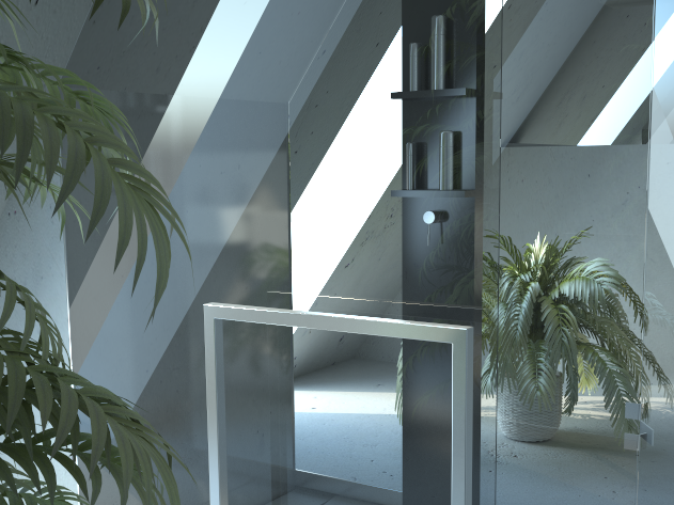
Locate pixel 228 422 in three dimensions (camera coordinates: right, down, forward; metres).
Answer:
(-0.26, 0.40, 2.22)

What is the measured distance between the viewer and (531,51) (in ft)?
9.15

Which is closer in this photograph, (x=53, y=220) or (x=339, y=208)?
(x=339, y=208)

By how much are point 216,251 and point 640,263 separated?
1224 mm

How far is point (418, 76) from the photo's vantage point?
1.87m

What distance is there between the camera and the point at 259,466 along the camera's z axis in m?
2.18

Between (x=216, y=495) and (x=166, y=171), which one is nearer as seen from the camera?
(x=216, y=495)

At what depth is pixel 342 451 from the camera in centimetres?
205

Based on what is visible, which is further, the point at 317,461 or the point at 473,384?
the point at 317,461

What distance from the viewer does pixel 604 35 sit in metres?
2.67

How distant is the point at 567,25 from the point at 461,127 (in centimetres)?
106

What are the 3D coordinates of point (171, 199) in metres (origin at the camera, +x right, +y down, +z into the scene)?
(-0.39, -0.13, 2.26)

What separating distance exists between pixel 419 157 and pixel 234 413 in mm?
768

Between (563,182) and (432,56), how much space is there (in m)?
1.05

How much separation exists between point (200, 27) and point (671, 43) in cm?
121

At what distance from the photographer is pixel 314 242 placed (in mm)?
2042

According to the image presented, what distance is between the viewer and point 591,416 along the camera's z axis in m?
2.78

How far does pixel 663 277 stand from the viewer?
8.26 feet

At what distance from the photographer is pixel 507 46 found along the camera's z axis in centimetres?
283

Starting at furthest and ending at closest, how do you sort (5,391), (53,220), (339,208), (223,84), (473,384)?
(53,220) → (223,84) → (339,208) → (473,384) → (5,391)

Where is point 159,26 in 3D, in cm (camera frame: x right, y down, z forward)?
(-41, -52, 223)

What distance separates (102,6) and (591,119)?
1360 mm

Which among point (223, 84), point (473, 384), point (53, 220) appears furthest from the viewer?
point (53, 220)
